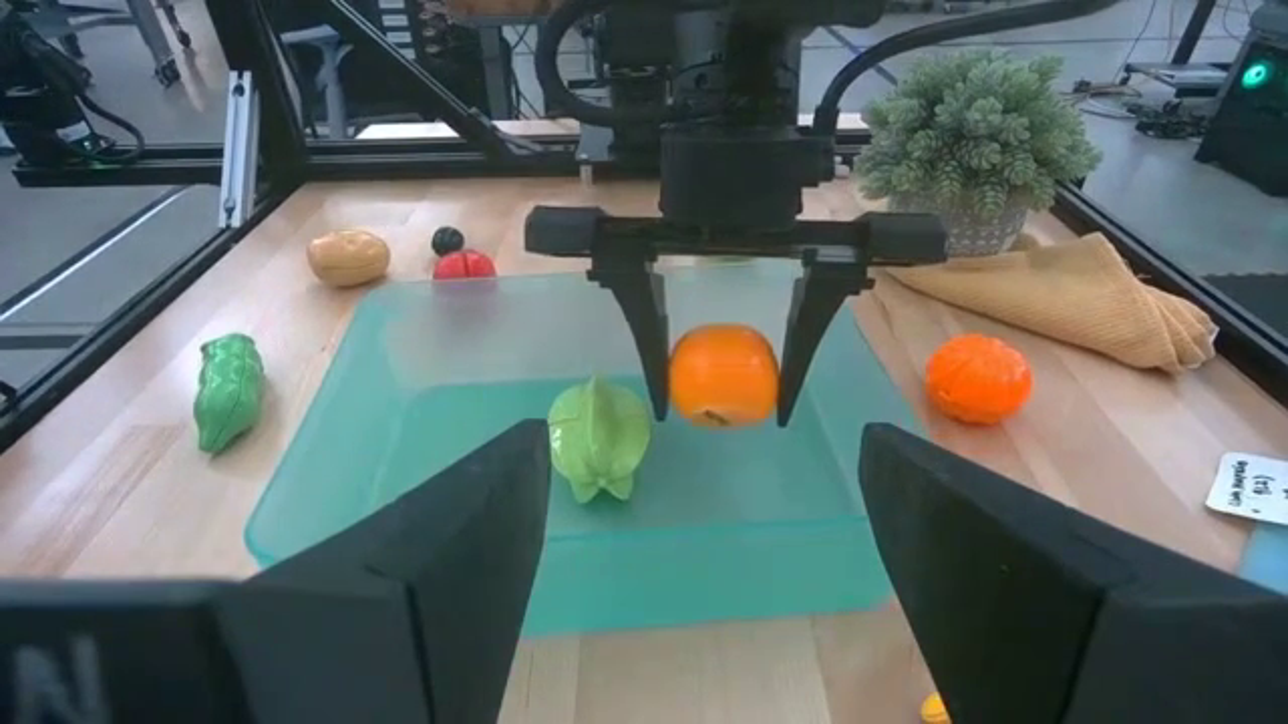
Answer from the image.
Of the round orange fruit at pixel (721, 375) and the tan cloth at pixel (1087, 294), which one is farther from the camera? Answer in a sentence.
Looking at the tan cloth at pixel (1087, 294) and the round orange fruit at pixel (721, 375), the one further back is the tan cloth.
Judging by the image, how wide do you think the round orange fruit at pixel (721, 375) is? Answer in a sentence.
The true width of the round orange fruit at pixel (721, 375) is 1.9 inches.
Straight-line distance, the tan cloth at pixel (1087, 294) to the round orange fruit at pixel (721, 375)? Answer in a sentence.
The segment joining the tan cloth at pixel (1087, 294) and the round orange fruit at pixel (721, 375) has a length of 10.8 inches.
